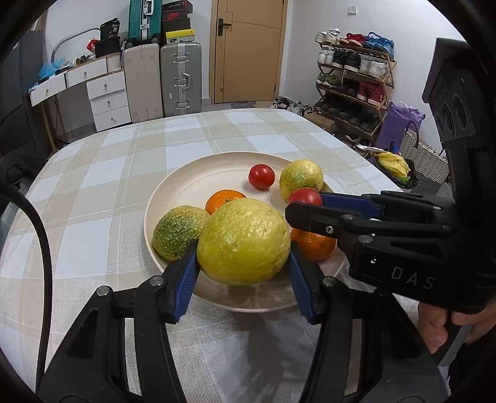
Stretching a string straight from the camera to each, which of the green-yellow fruit @ 245,242 or the large yellow fruit @ 300,174 needs less string?
=> the green-yellow fruit
If the only one of the green-yellow fruit @ 245,242 and the large yellow fruit @ 300,174 left unmoved is the one nearest the lens, is the large yellow fruit @ 300,174 left unmoved?
=> no
